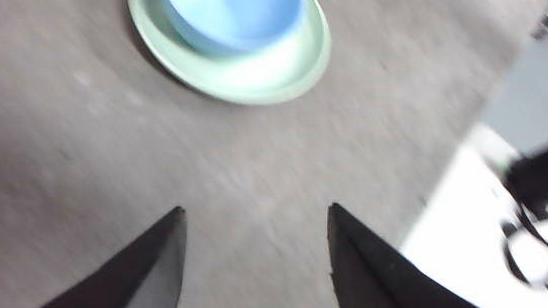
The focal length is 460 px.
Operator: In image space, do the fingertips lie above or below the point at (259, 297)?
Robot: In the 2D image, the fingertips are above the point at (259, 297).
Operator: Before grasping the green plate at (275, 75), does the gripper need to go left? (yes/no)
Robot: No.
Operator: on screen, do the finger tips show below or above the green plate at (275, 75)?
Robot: In the shot, the finger tips are below the green plate at (275, 75).
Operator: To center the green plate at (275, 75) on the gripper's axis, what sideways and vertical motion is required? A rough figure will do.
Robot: It's 0.01 metres to the right and 0.06 metres down.
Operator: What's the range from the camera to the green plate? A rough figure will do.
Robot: 0.45 metres or so.
